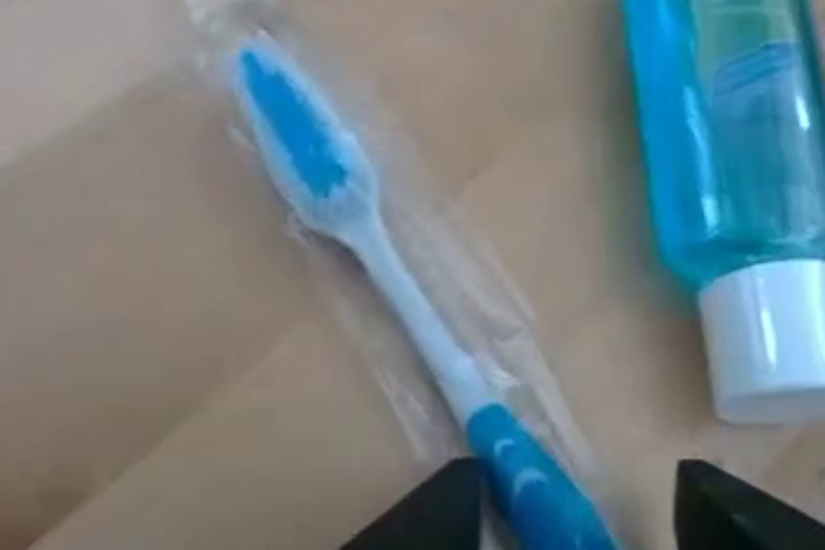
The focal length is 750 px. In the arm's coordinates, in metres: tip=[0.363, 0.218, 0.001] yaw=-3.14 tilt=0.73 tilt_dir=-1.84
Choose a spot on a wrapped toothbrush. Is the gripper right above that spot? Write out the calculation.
Wrapped toothbrush: at (455, 381)
Where the gripper would land: (574, 487)
Error right in the image ≈ -0.019 m
Error up in the image ≈ 0.013 m
Image right, in the arm's axes = (cos(yaw), sin(yaw)) = (cos(-3.14), sin(-3.14)) = (-1.000, -0.002)
Image up, in the arm's axes = (-sin(yaw), cos(yaw)) = (0.002, -1.000)
Move = error right × image right + error up × image up = -0.019 × (-1.000, -0.002) + 0.013 × (0.002, -1.000) = (0.019, -0.013) m
Target = tip + move = (0.363, 0.218) + (0.019, -0.013) = (0.382, 0.205) m
Length of the move = √(0.019² + (-0.013)²) = 0.023 m
Lined up (within 0.02 m)? 0.023 ≥ 0.02, so no
